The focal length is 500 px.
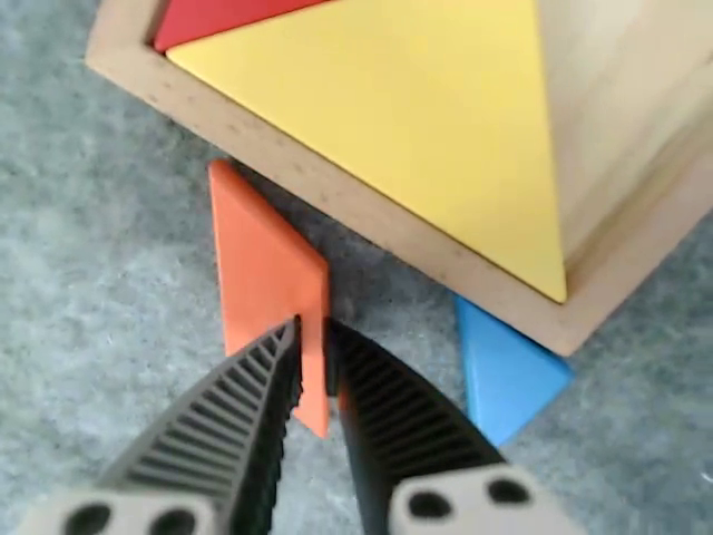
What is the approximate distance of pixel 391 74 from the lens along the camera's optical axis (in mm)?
97

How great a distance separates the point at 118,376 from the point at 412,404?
92 millimetres

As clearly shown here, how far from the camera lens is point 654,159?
107 mm

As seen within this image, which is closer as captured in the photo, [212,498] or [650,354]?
[212,498]

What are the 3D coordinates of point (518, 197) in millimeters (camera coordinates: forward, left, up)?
(104, -34, 15)

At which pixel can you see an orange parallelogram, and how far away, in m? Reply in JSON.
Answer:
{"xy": [260, 280], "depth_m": 0.121}

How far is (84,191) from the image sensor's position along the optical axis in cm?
12.3

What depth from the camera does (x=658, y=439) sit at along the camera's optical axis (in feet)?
0.442

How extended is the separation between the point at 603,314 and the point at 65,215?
0.131 m

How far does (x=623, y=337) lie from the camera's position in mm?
125

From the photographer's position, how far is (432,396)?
0.095 meters

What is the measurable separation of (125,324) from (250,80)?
0.076 m

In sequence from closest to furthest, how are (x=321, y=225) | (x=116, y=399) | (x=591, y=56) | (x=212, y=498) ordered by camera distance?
(x=212, y=498), (x=591, y=56), (x=321, y=225), (x=116, y=399)

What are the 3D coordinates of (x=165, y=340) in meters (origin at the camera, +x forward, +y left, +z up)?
(0.138, 0.052, -0.019)

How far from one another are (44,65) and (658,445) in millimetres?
179

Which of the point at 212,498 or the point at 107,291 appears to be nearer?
the point at 212,498

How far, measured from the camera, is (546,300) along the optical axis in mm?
112

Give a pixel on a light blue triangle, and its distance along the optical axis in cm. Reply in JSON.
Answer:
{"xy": [504, 375], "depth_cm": 12.4}

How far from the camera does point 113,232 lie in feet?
0.416
